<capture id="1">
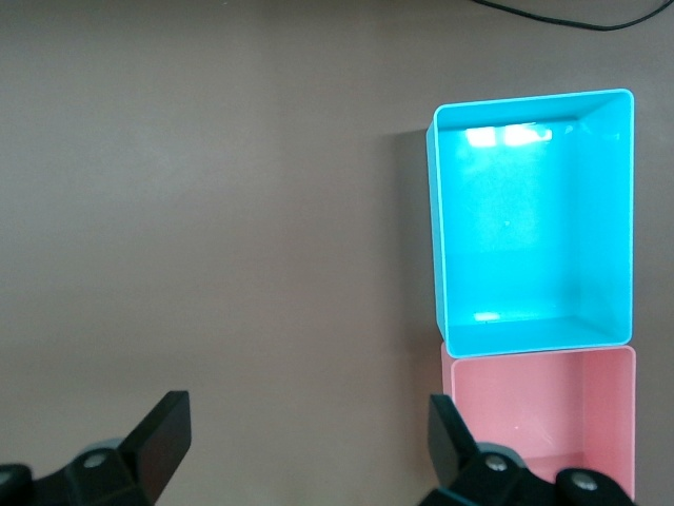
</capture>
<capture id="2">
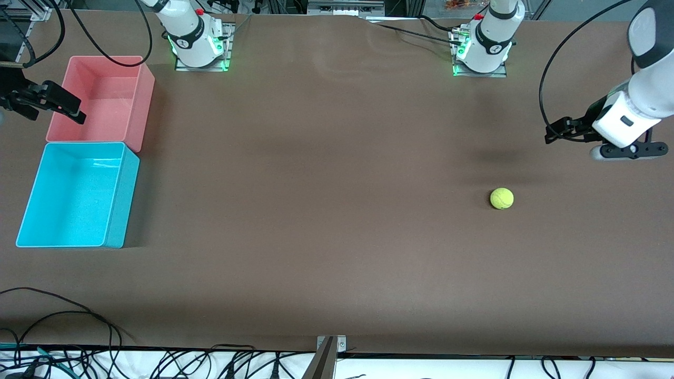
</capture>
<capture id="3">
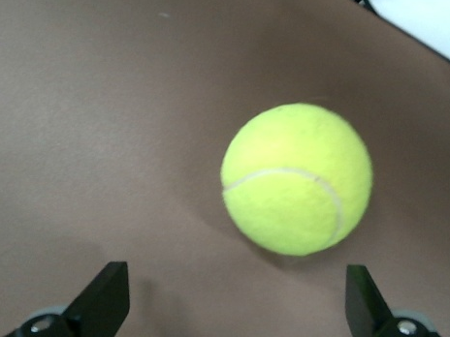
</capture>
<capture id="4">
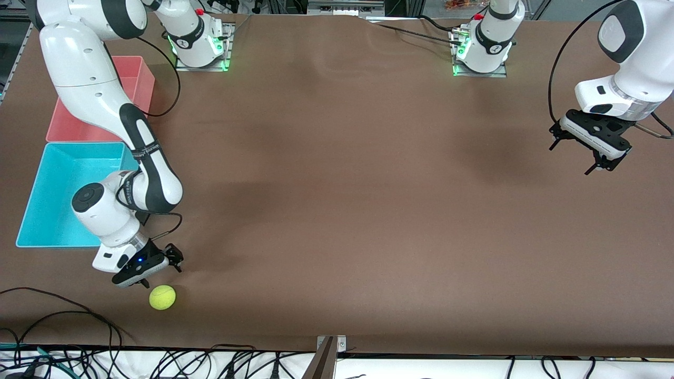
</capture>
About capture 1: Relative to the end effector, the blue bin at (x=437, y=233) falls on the right.
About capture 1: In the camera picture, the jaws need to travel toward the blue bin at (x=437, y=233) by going up.
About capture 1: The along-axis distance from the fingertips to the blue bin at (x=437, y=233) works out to 15.6 inches.
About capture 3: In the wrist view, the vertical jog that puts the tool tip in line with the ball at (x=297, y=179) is 1.8 inches up.
